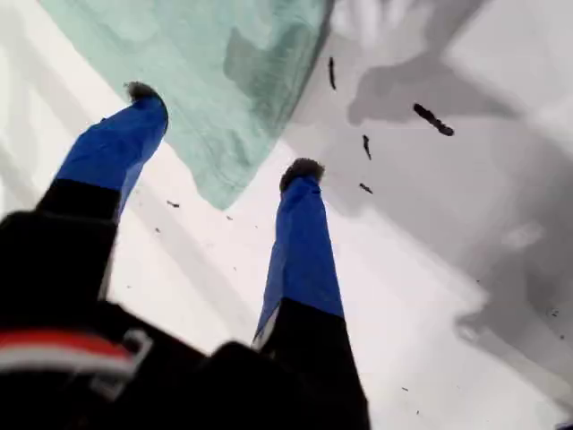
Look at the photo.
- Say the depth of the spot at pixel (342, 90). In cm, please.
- 17 cm
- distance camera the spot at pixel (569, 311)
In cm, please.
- 15 cm
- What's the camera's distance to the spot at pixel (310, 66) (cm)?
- 17 cm
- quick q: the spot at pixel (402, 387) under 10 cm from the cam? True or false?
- false
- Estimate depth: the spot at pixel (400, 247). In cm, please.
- 19 cm
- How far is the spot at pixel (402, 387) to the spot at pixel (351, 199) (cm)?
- 11 cm
